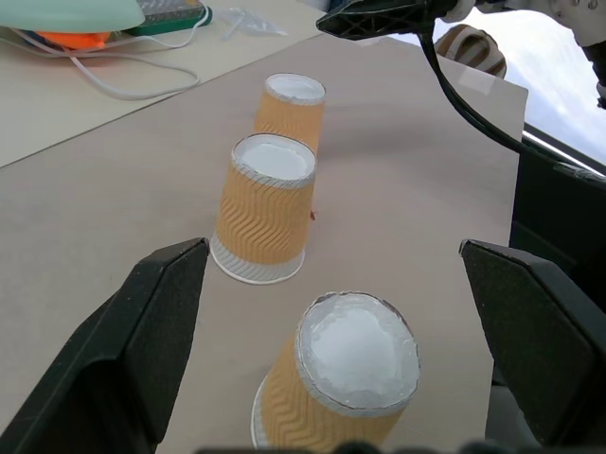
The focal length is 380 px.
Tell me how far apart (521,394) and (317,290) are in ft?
0.655

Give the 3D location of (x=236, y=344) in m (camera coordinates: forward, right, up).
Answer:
(0.229, -0.041, -0.071)

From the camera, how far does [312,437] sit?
5.88 inches

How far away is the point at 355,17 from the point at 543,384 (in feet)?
0.857

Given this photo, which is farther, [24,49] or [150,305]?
[24,49]

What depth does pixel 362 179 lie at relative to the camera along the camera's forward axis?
389 mm

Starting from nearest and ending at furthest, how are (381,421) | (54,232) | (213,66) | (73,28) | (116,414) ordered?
1. (116,414)
2. (381,421)
3. (54,232)
4. (73,28)
5. (213,66)

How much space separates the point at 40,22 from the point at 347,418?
1.597 feet

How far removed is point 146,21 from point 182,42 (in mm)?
55

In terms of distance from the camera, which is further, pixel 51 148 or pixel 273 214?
pixel 51 148

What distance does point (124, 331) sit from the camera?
0.202ft

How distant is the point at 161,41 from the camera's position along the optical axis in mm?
540

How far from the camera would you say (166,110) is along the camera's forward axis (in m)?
0.406

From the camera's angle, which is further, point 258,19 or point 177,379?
point 258,19

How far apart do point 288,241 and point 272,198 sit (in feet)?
0.140

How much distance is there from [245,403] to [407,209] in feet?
0.787

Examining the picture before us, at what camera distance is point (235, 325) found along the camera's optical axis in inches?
9.38

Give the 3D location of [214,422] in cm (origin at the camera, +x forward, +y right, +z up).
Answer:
(19.5, -4.6, -10.1)

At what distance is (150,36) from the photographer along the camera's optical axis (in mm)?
547

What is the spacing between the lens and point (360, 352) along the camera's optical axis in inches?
5.81

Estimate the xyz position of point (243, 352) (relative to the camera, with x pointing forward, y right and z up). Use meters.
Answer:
(0.226, -0.036, -0.074)

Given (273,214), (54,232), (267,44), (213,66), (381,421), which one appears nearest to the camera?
(381,421)

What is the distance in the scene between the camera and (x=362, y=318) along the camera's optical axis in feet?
0.522
